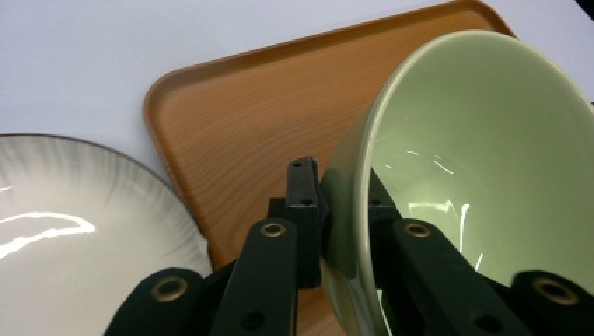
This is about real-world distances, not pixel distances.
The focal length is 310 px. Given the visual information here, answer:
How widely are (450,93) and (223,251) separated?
0.485 ft

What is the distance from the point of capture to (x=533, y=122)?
0.357 feet

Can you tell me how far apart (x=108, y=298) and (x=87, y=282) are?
14 millimetres

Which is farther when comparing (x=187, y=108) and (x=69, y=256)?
(x=187, y=108)

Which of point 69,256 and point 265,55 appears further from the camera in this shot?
point 265,55

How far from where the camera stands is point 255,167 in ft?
0.69

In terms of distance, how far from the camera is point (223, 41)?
0.791ft

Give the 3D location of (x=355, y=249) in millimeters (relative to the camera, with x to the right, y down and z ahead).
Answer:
(13, 19, 69)

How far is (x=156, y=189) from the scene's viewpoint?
0.17m

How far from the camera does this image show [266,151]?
0.22 metres

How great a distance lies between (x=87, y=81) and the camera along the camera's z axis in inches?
7.86

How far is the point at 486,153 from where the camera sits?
0.438 feet

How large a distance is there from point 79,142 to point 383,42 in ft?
0.85

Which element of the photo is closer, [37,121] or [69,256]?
[69,256]

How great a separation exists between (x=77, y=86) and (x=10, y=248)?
104 mm

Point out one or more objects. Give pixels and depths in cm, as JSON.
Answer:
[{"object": "bowl", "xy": [478, 168], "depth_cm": 14.0}, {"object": "wooden tray", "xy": [240, 118], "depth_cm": 22.0}]

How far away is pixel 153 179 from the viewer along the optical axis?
0.540 feet

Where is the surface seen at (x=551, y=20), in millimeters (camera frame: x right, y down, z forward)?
(333, -195, 397)
